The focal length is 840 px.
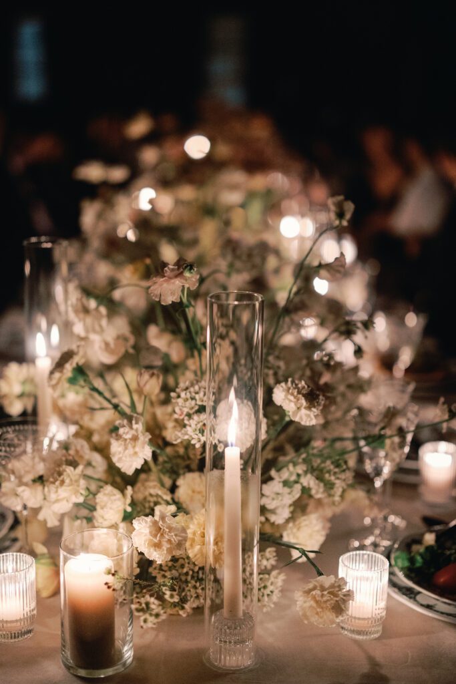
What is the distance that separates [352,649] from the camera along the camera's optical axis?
1120mm

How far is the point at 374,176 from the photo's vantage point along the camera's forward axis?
4777 millimetres

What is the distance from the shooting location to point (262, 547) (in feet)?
4.30

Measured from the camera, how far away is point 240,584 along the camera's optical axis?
1071 millimetres

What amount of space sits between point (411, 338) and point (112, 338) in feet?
4.30

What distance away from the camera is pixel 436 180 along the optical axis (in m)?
4.04

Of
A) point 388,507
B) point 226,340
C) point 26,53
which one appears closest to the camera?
point 226,340

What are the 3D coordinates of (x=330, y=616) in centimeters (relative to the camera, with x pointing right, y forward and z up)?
(13, 102, -33)

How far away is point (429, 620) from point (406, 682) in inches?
6.2

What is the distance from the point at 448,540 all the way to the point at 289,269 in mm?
838

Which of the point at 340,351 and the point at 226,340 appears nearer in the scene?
the point at 226,340

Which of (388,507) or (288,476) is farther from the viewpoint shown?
(388,507)

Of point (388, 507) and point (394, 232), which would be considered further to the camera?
point (394, 232)

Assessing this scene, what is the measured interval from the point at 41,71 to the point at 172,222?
4601mm

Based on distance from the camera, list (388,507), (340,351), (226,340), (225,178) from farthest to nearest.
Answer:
(225,178)
(340,351)
(388,507)
(226,340)

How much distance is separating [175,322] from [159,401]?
5.3 inches

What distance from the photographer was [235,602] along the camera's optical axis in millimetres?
1077

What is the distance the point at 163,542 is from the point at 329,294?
1.48 meters

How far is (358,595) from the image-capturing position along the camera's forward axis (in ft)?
3.78

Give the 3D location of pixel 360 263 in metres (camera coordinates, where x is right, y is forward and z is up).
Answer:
(0.52, 3.27, 0.31)

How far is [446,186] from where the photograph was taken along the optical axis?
4.04 meters

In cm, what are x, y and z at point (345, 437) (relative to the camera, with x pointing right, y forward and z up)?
(19, 136, -15)

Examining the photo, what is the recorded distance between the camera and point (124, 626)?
3.53 feet
